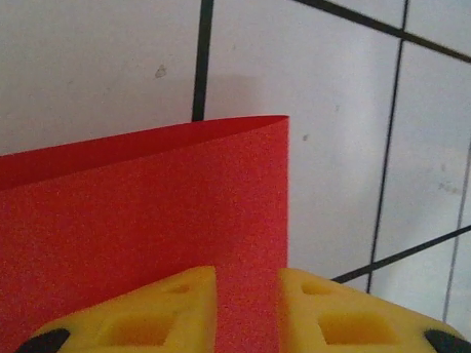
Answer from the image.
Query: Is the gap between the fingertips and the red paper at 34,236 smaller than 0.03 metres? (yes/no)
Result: no
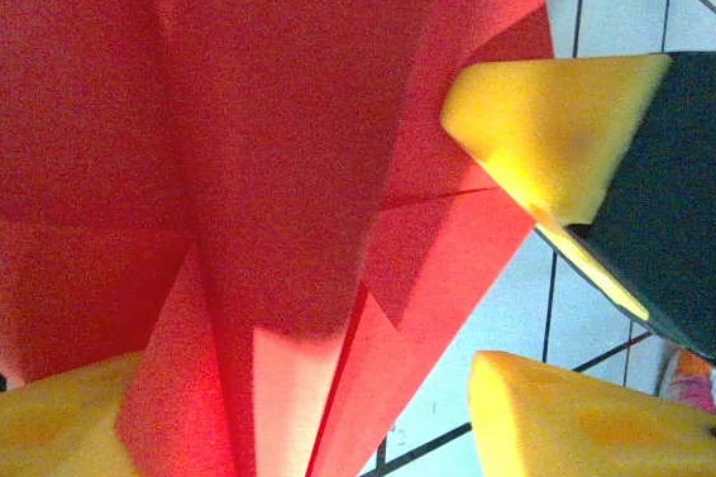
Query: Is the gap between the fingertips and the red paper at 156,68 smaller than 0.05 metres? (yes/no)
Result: no
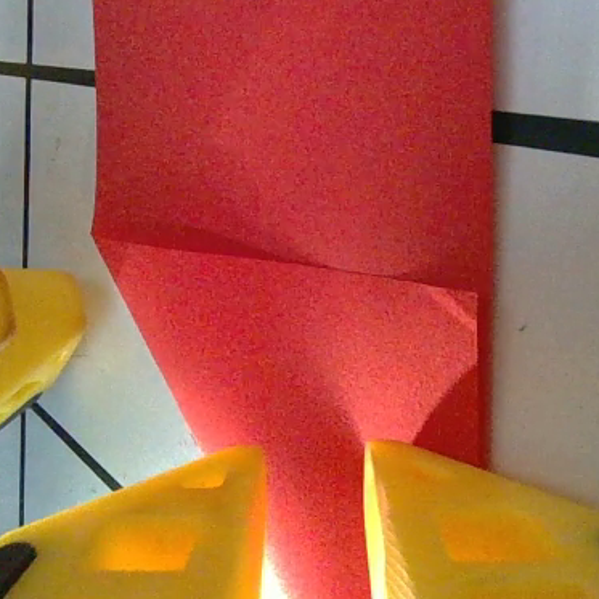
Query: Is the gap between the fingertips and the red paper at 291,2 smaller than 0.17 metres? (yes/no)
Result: yes
